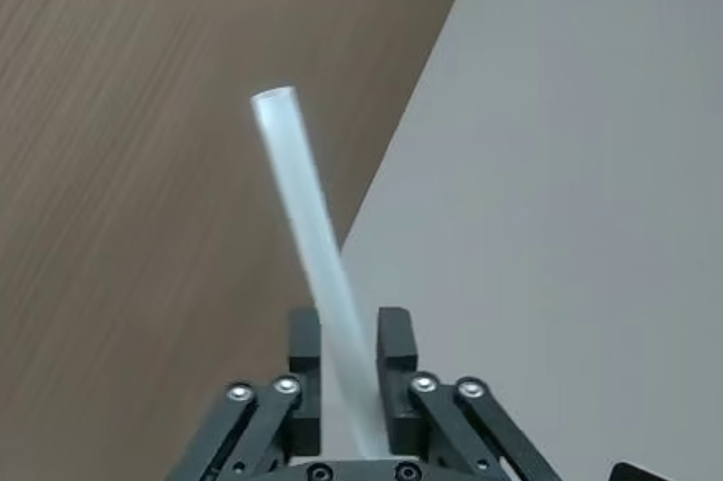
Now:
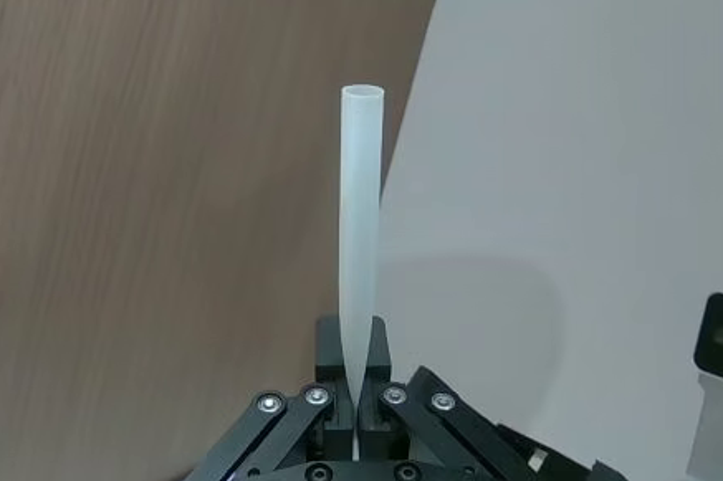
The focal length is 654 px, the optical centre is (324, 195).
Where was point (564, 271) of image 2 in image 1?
hidden
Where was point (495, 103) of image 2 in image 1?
[425, 264]
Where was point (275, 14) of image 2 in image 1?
[240, 145]
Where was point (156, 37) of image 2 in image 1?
[127, 146]
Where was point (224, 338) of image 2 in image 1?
[117, 465]
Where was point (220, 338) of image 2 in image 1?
[113, 465]
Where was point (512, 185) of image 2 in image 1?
[430, 347]
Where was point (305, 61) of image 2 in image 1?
[257, 194]
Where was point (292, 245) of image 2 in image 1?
[206, 374]
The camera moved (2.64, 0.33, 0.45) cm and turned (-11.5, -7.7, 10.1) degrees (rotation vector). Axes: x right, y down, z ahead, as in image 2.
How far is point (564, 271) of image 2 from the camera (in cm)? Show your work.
Match in image 1: hidden, so can't triangulate
Depth by eye ≈ 72.3 cm
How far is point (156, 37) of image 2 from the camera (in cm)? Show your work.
Match in image 1: (127, 146)
Lens distortion: small
Corrected for the turn = (127, 146) rotated by (11.5, 7.7, -10.1) degrees = (198, 43)
Parallax in x = 198 - 156 = 42 px
Pixels from centre = 198 - 324 = -126 px
Depth = (focal length · move right - pixels from centre · move ahead) / parallax = (654 · 2.64 - (-126) · 0.45) / 42 = (1726.56 - (-56.7)) / 42 = 1783.26 / 42 = 42.5 cm
